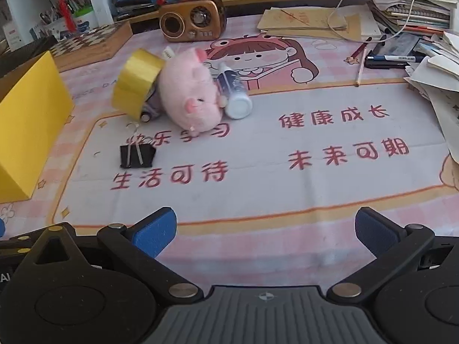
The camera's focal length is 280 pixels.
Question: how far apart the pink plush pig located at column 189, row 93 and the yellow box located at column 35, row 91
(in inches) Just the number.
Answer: 10.0

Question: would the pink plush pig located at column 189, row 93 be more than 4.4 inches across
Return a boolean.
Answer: false

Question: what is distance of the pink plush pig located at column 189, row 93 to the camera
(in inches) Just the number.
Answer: 11.8

